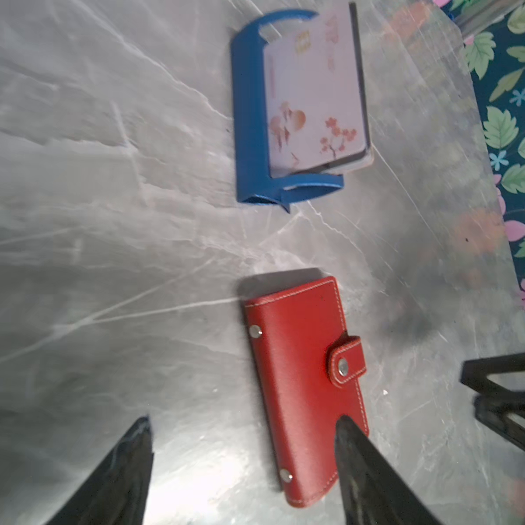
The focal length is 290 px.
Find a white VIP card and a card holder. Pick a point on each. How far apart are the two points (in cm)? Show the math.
White VIP card: at (311, 61), depth: about 16.8 cm
Card holder: at (308, 356), depth: about 16.6 cm
Difference in the image plane: about 15.8 cm
Depth difference = 16.8 - 16.6 = 0.2 cm
Straight-line distance = sqrt(difference in the image plane^2 + depth difference^2) = sqrt(15.8^2 + 0.2^2) = 15.8 cm
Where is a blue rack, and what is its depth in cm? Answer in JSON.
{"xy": [250, 46], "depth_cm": 18.2}
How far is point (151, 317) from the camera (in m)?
0.137
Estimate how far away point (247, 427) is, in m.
0.157
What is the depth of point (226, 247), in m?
0.167
